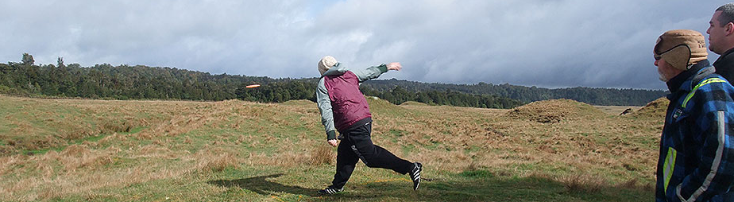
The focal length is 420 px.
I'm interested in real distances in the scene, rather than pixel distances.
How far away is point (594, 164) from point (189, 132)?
53.7ft

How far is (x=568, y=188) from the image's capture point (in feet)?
21.6

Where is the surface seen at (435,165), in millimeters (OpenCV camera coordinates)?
(1668, 1570, 10288)

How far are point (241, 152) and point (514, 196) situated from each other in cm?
1247

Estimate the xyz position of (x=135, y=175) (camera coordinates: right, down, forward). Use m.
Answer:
(-4.98, 1.60, 9.06)

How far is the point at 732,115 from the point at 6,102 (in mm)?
32302

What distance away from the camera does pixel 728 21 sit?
9.55ft

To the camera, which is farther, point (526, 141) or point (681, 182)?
point (526, 141)

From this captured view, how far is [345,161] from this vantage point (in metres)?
5.77

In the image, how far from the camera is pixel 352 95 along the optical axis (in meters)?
5.43

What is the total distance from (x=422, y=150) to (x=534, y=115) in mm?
25549

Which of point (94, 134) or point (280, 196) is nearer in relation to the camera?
point (280, 196)

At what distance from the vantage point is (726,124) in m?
2.34

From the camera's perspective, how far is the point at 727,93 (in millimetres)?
2453

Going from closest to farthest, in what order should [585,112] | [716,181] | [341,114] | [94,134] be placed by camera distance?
[716,181]
[341,114]
[94,134]
[585,112]

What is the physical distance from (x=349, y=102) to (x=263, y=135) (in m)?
16.4

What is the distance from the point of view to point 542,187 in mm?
7156

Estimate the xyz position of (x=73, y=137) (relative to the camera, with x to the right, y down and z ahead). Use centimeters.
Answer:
(-1393, 175, 1996)

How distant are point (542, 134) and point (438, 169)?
17.6 m

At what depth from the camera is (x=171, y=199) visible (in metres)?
5.82

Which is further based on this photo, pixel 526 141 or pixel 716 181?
pixel 526 141

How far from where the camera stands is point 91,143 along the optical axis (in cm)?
1750

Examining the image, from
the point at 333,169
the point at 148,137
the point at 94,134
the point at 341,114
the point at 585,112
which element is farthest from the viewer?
the point at 585,112
